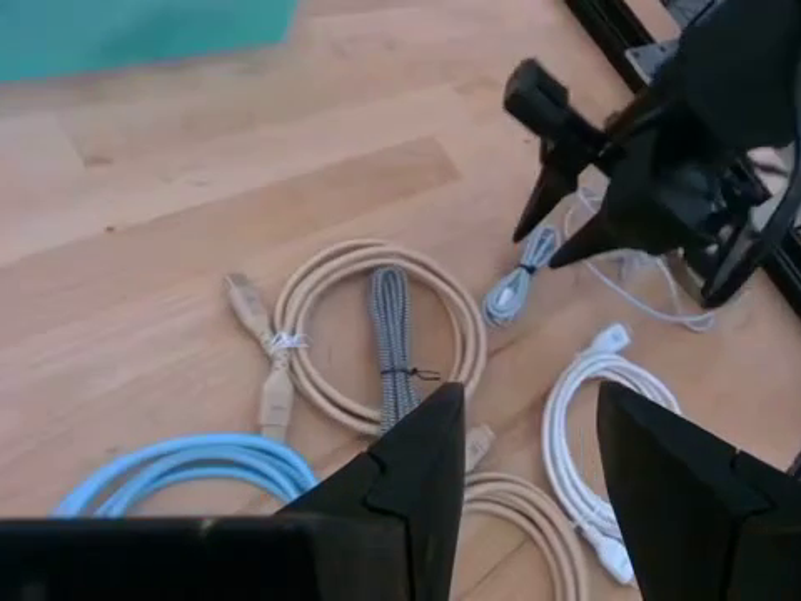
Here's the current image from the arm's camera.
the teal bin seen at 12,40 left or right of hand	left
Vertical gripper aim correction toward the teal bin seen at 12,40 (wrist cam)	up
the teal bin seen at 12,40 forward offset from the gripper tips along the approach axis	0.25 m
